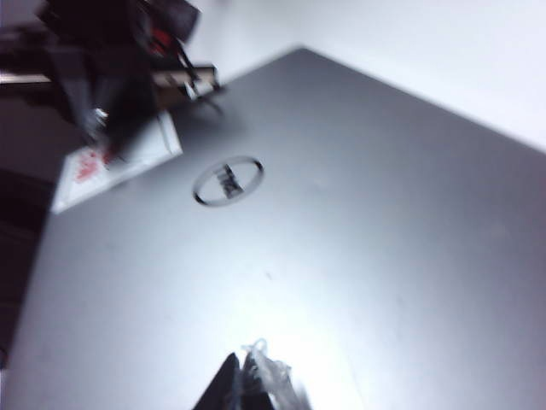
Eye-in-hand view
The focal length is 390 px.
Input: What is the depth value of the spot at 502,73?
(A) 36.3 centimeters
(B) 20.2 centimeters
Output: B
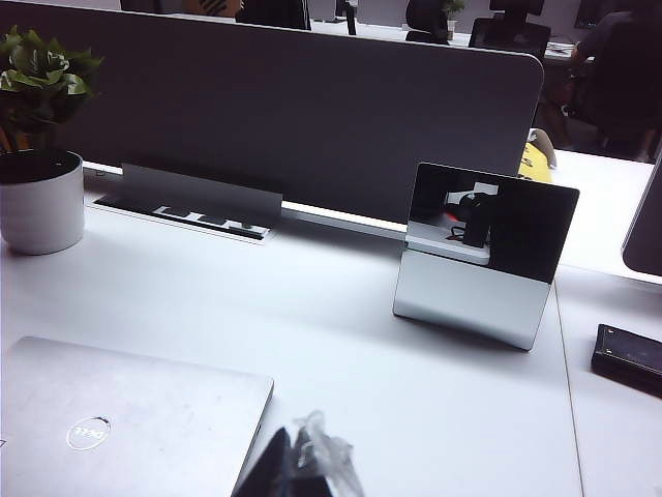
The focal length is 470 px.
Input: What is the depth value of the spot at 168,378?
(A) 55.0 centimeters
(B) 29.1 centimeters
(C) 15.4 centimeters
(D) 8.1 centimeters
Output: A
